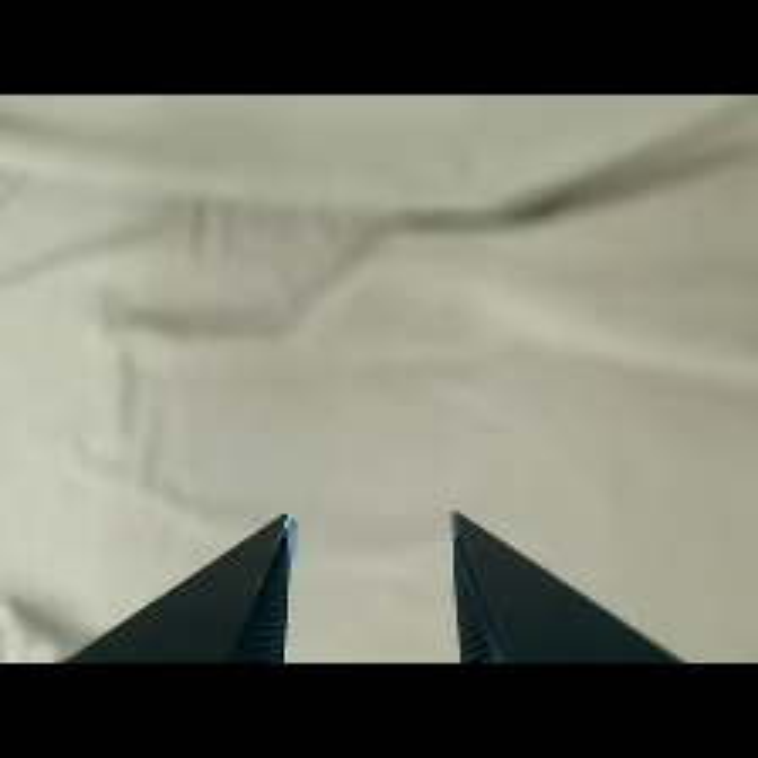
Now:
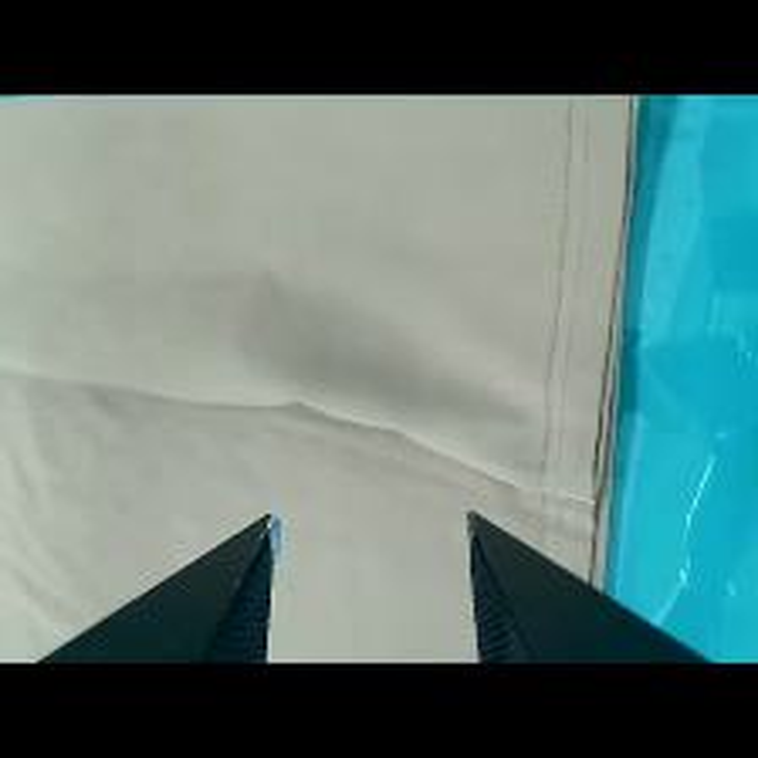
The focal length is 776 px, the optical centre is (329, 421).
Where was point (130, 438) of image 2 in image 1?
[264, 450]
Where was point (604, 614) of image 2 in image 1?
on the gripper
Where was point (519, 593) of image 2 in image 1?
on the gripper
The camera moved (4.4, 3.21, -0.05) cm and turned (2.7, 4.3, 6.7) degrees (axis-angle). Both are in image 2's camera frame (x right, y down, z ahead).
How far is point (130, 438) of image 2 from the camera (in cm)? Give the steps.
Same point in image 1: (264, 450)
Lens distortion: small
With the camera's turn undone = (264, 450) rotated by (-2.7, -4.3, -6.7) degrees = (211, 498)
Disparity in x = 211 - 130 = 81 px
Pixels from centre = 211 - 329 = -118 px
Depth = (focal length * move right - pixels from centre * move ahead) / disparity = (776 * 4.4 - (-118) * (-0.05)) / 81 = (3414.4 - 5.9) / 81 = 3408.5 / 81 = 42.1 cm
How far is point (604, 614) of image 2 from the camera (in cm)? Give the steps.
Same point in image 1: it moves with the camera, so can't triangulate
Depth ~ 12.1 cm
